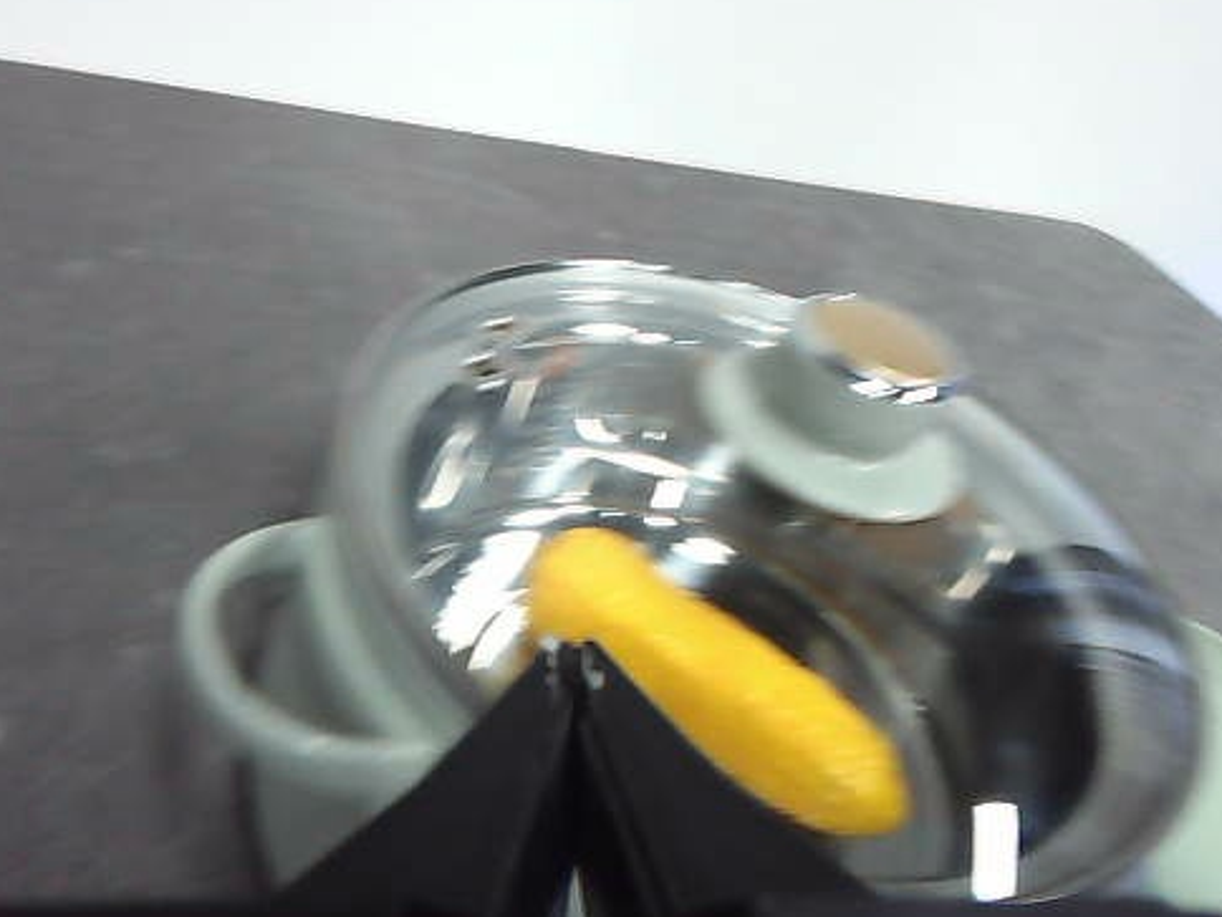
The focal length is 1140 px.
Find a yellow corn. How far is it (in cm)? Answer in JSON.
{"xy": [718, 683], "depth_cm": 33.1}
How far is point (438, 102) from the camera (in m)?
0.81
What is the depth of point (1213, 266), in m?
1.17
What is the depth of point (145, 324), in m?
0.53
